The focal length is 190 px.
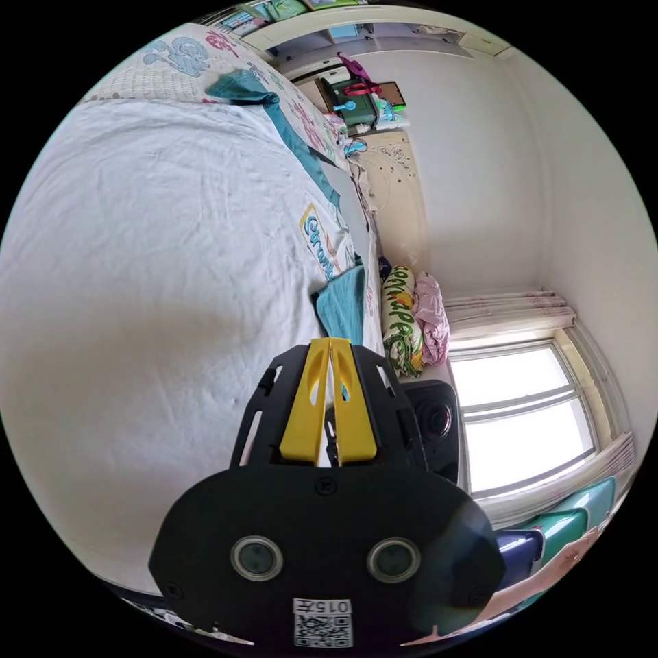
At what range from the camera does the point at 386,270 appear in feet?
8.89

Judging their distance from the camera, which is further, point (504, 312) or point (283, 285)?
point (504, 312)

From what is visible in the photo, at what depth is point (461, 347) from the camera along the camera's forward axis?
2.65 metres

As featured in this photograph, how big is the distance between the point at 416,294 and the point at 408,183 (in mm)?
1703

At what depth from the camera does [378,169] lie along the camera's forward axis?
2107 millimetres

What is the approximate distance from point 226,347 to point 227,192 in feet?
0.67

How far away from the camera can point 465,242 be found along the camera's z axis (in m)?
2.54

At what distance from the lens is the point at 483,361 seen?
2.54 meters

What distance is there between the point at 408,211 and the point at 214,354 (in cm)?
326.9

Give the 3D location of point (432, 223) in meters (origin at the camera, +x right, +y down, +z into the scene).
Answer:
(1.620, -1.776, 2.513)

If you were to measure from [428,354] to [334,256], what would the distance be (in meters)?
2.08

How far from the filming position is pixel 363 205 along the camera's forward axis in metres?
2.04

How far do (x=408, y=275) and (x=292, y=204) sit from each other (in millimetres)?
2627

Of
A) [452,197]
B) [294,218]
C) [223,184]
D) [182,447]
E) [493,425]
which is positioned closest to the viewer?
[182,447]

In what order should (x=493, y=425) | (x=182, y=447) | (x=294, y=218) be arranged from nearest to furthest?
(x=182, y=447), (x=294, y=218), (x=493, y=425)

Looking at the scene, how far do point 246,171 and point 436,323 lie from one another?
85.05 inches

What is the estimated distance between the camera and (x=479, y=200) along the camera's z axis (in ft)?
6.60

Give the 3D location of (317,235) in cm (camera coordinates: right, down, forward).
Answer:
(-3.6, -26.4, 46.9)

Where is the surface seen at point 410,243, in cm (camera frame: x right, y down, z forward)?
(130.0, -150.6, 279.9)

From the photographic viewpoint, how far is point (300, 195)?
39.9cm

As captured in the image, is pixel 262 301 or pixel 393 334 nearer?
pixel 262 301

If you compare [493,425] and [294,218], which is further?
[493,425]

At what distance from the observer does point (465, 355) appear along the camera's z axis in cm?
264.8
